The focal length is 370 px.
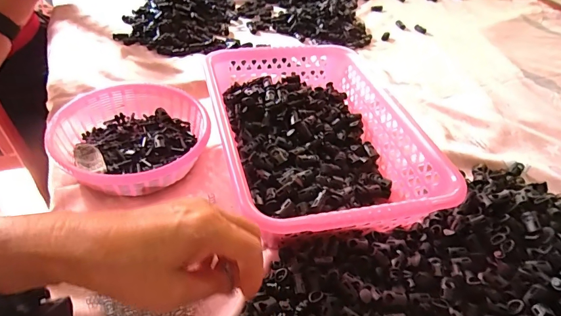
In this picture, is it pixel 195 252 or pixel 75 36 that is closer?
pixel 195 252

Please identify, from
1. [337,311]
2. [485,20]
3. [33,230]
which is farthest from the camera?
[485,20]

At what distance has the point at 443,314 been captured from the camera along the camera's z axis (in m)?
0.316

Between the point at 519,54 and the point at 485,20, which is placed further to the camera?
the point at 485,20

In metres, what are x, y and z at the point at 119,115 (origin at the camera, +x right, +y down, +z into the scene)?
(-0.209, -0.055, 0.478)

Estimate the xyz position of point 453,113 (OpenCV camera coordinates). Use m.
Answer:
(0.265, -0.068, 0.584)

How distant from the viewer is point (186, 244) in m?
0.229

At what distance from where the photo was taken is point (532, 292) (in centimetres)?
31.2

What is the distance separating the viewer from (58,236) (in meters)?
0.216

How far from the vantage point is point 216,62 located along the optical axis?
49.9 cm

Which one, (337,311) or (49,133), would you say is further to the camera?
(49,133)

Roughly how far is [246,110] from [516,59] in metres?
0.587

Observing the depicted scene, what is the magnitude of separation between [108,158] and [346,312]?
30.0cm

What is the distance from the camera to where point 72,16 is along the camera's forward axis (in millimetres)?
699

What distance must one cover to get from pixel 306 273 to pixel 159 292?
0.141 meters

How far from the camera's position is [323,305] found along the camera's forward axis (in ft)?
1.003

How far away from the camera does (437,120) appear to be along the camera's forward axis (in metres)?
0.565

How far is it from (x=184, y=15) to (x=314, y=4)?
0.903 feet

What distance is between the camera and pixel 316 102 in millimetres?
502

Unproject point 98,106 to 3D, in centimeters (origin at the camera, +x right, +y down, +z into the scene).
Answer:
(-22.6, -6.4, 45.7)

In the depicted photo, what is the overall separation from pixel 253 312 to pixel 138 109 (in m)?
0.307

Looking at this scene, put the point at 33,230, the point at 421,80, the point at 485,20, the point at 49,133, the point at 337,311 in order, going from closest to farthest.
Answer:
the point at 33,230
the point at 337,311
the point at 49,133
the point at 421,80
the point at 485,20

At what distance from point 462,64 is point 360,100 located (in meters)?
0.313
